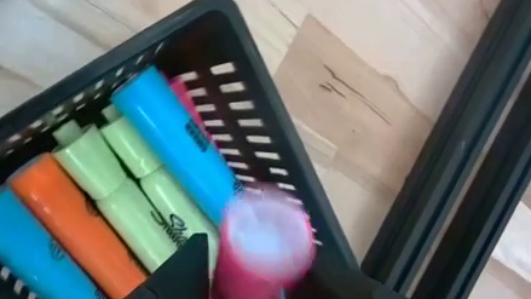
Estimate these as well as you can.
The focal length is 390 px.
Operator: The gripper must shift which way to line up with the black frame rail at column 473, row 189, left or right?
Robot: right
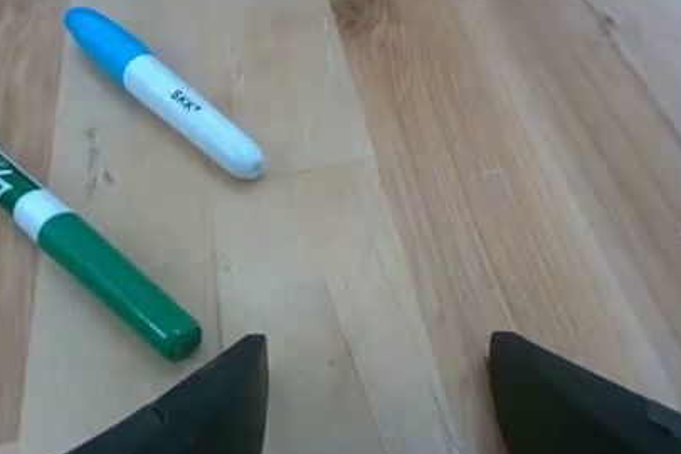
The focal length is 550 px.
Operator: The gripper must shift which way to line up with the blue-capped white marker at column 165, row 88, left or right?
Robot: left
